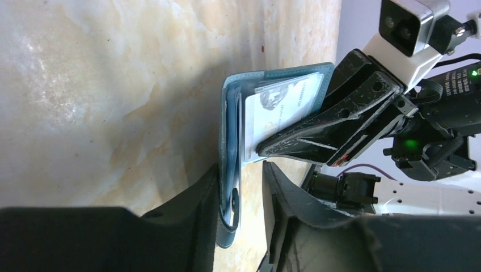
how far do I still have to push forward to be even with the white card at 279,105
Tell me briefly.
5.2 centimetres from the fingertips.
Is the card holder at 229,186 within a radius of 4 centimetres around the gripper fingertips? True or false?
true
With a tolerance of 4 centimetres, is the gripper pointed at the white card at 279,105? True or false?
true
